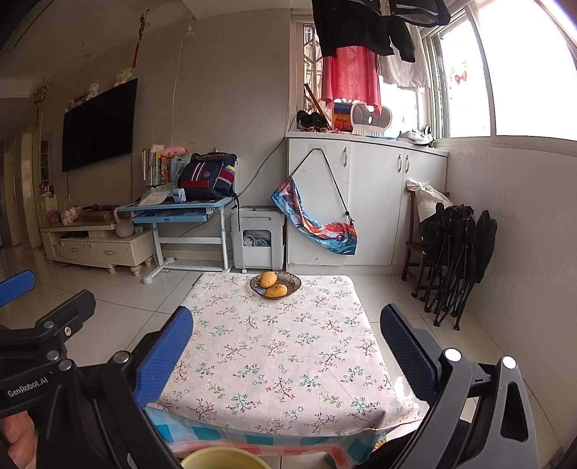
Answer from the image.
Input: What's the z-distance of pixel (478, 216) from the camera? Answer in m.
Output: It's about 1.11 metres away.
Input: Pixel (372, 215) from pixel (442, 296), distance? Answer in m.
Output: Straight line: 0.73 metres.
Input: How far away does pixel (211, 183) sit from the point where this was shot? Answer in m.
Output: 1.28 metres.
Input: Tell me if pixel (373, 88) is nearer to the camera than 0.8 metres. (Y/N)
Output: N
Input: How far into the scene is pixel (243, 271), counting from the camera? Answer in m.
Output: I'd say 1.67 metres.
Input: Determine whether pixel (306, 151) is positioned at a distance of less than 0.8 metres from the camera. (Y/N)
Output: N
